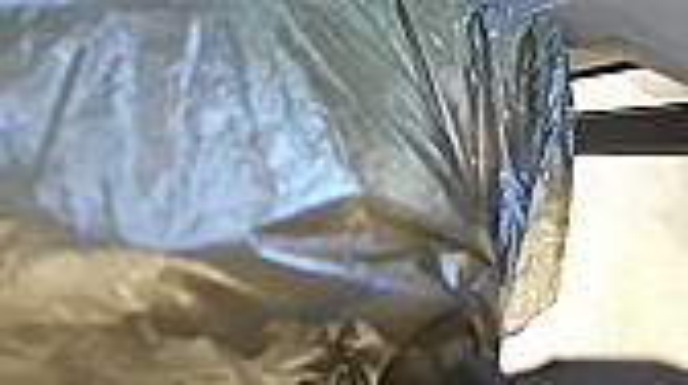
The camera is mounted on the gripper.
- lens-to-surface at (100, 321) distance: 8.4 centimetres
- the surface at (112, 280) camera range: 8.3 centimetres
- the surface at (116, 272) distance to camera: 8.3 centimetres
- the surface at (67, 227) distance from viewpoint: 8.2 centimetres
